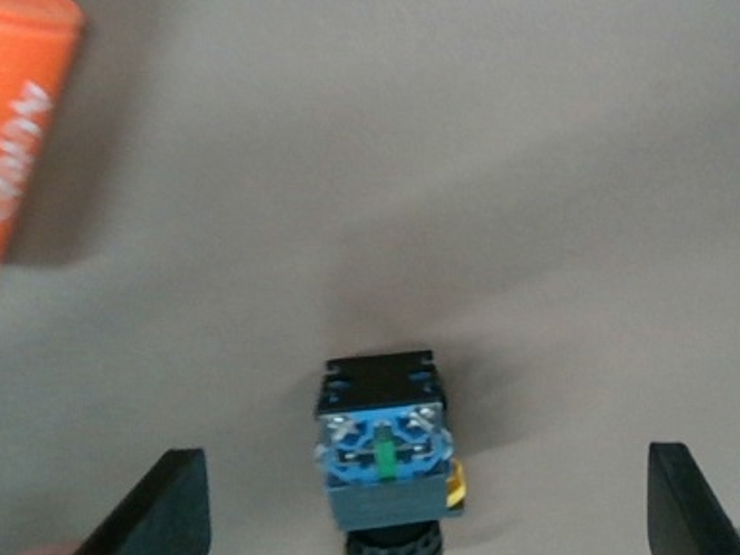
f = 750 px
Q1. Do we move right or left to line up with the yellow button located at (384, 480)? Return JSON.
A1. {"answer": "left"}

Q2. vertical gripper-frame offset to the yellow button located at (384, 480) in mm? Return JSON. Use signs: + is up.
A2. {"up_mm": -24}

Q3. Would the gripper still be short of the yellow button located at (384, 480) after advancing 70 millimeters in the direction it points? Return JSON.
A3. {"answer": false}

